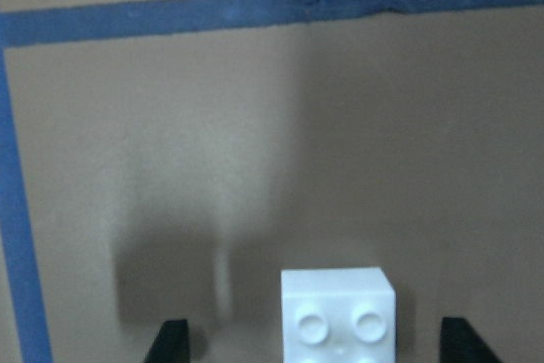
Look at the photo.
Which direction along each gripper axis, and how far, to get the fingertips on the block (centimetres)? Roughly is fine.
right 0 centimetres, up 1 centimetre, back 2 centimetres

